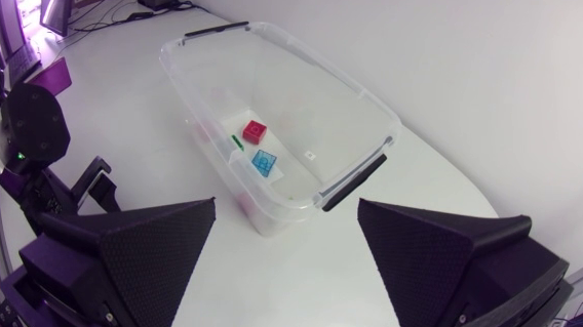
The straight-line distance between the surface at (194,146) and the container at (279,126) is 15.5 centimetres.
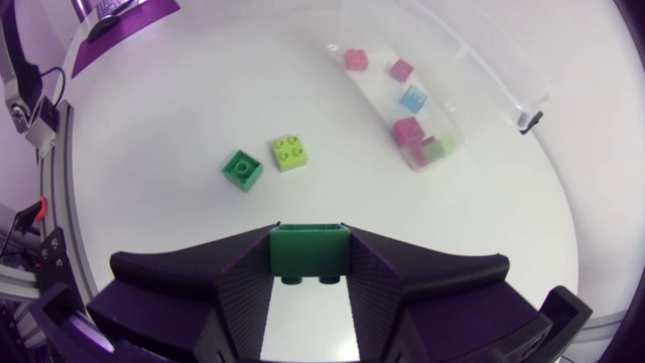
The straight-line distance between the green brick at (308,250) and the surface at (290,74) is 29.8 centimetres.
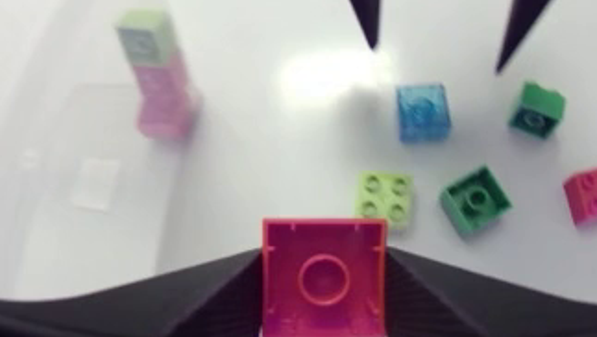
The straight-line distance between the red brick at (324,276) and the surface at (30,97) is 10.8 centimetres.
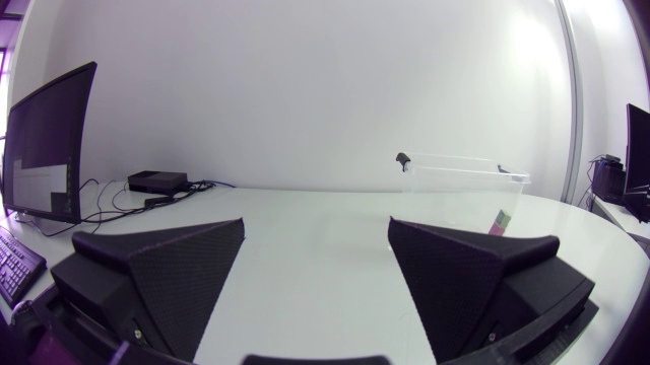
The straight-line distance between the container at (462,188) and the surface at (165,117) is 100.1 centimetres.
